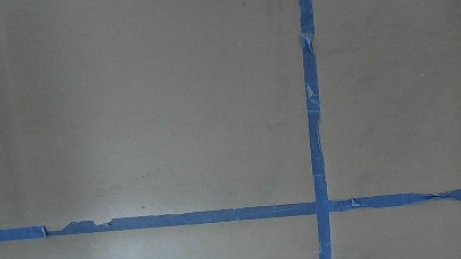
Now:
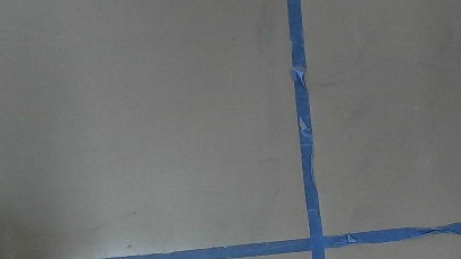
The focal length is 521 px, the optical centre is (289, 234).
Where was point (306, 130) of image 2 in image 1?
[313, 96]
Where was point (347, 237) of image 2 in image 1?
[351, 201]
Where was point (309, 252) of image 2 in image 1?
[314, 216]
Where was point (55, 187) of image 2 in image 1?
[73, 149]
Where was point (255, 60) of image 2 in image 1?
[264, 26]
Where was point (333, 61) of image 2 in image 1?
[340, 28]
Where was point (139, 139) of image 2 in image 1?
[152, 103]
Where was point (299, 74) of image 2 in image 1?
[307, 41]
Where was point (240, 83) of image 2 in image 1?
[250, 50]
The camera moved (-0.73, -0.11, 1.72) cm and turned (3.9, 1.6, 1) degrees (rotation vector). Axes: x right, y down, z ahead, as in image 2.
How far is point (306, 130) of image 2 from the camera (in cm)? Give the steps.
Match in image 1: (313, 96)
Lens distortion: small
With the camera's turn undone = (313, 96) rotated by (-3.9, -1.6, -1) degrees = (296, 133)
Parallax in x = 296 - 306 = -10 px
Pixels from centre = 296 - 289 = 7 px
Depth = (focal length * move right - pixels from centre * move ahead) / parallax = (521 * (-0.73) - 7 * 1.72) / (-10) = (-380.33 - 12.04) / (-10) = -392.37 / (-10) = 39.2 cm
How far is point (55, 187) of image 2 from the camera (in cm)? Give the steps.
Match in image 1: (73, 149)
Lens distortion: small
With the camera's turn undone = (73, 149) rotated by (-3.9, -1.6, -1) degrees = (57, 188)
Parallax in x = 57 - 55 = 2 px, too small to triangulate
Depth ~ 40.0 cm
